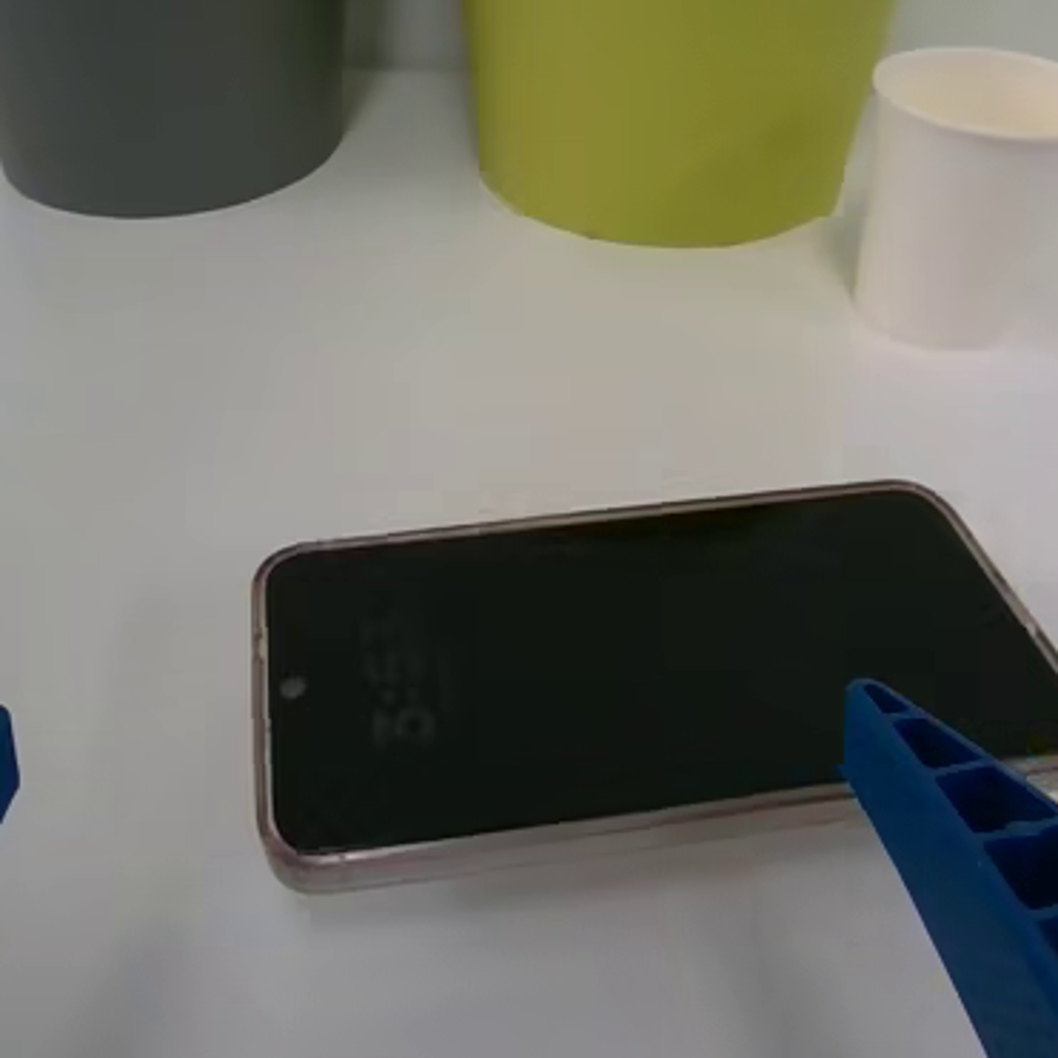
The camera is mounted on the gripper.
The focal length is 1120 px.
Q1. Tell me the actual length of the black phone.
A) 7.7 centimetres B) 16.4 centimetres C) 3.6 centimetres D) 34.8 centimetres
A1. B

Q2. How far into the scene is the black phone, counting from the camera?
A) 48.5 centimetres B) 22.6 centimetres C) 33.1 centimetres D) 15.5 centimetres
A2. B

Q3. Measure the white paper cup at (976, 198) to the black phone at (645, 671), straight line.
A) 30.4 centimetres B) 13.3 centimetres C) 20.1 centimetres
A3. C

Q4. Estimate depth: the white paper cup.
A) 12.0 centimetres B) 56.3 centimetres C) 33.6 centimetres D) 20.1 centimetres
A4. C

